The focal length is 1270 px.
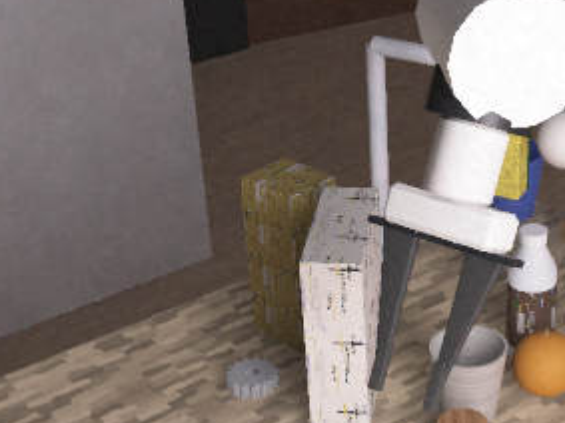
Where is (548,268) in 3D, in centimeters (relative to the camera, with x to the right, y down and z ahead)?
(28.1, 6.0, 133.3)

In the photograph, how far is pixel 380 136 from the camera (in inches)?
60.79

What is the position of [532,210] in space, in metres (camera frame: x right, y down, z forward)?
(0.330, -0.002, 1.676)

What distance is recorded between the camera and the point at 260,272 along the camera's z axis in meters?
1.43

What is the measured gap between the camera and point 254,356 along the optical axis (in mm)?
1435

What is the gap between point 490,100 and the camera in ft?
3.00

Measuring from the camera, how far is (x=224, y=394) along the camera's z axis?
1.38 meters

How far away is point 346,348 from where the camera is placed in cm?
124.4

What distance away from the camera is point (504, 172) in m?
1.47

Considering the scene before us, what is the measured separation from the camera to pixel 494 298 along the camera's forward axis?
1505 mm

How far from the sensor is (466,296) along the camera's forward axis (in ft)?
3.12
